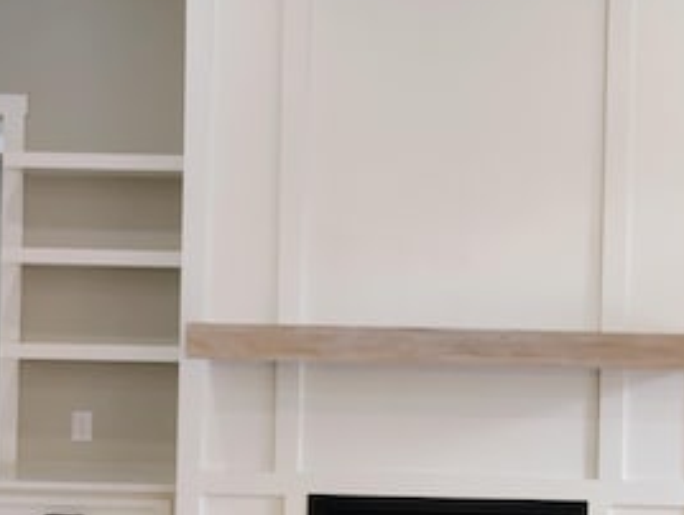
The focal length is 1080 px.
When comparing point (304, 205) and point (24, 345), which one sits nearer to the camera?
point (304, 205)

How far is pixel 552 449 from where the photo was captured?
351 cm

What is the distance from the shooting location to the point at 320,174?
364 cm

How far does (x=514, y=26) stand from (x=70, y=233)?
1915 millimetres

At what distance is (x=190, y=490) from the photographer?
3.61 m

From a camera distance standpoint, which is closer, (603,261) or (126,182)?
(603,261)

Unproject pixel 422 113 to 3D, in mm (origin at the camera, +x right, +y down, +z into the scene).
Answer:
(271, -474, 3622)

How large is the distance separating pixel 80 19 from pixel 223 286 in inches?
55.9

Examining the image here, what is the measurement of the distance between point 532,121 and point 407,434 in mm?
1120

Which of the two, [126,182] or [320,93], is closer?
[320,93]

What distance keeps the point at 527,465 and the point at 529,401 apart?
0.70ft

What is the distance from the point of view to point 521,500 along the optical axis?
3.48 metres

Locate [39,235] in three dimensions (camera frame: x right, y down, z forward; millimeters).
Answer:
(-1163, -76, 4382)

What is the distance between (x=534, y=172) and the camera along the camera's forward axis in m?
3.56

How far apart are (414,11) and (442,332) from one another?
3.55ft

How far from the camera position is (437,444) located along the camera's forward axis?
3559mm

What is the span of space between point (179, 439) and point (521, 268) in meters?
1.27

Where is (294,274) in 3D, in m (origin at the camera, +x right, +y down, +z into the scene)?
(-0.15, 0.06, 3.61)

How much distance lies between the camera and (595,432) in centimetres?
348

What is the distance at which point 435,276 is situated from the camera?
11.7ft

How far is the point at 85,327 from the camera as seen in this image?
434 cm
